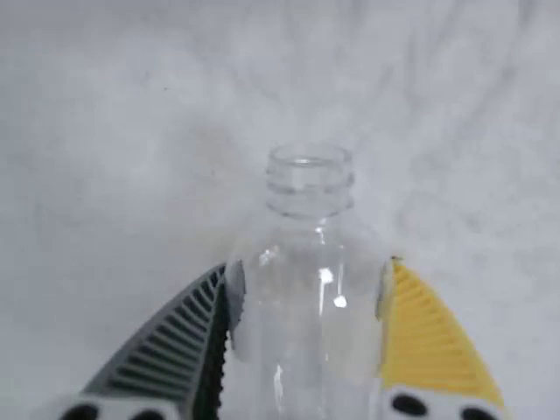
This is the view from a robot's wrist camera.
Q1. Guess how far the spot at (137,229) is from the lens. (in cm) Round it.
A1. ~17 centimetres.

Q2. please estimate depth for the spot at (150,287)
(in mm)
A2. ~170 millimetres.

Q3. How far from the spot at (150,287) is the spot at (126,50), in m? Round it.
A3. ~0.10 metres.

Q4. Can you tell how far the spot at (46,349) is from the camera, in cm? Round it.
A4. ~18 centimetres.

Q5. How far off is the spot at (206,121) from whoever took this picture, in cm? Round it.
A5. ~16 centimetres.

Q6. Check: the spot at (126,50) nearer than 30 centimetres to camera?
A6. Yep.

